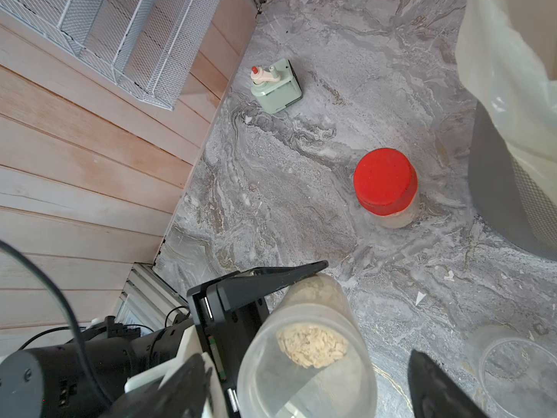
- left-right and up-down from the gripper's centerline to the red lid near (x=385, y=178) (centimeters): 8.0 right; 0.1 up
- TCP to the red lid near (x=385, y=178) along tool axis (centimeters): 21.4
